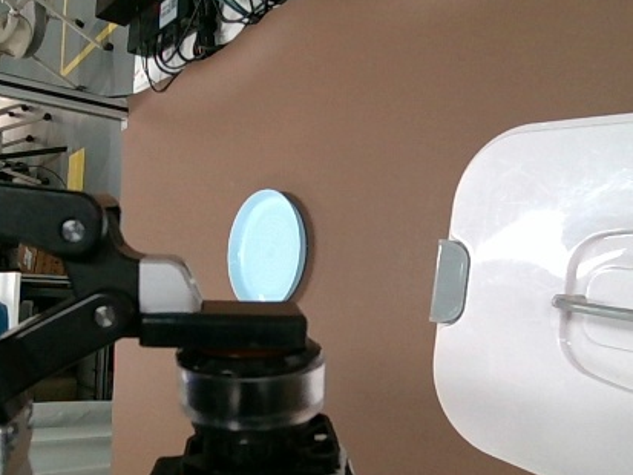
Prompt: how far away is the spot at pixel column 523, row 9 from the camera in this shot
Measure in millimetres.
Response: Estimated at 617 millimetres.

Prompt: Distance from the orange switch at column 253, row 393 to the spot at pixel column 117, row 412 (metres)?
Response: 1.326 metres or so.

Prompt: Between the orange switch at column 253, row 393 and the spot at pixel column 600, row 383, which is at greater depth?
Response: The spot at pixel column 600, row 383, by depth.

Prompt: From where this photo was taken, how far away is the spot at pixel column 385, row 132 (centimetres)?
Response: 75.0 centimetres.

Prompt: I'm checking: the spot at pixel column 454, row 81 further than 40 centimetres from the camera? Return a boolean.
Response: true

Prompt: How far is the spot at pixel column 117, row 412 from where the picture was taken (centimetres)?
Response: About 131.6 centimetres.

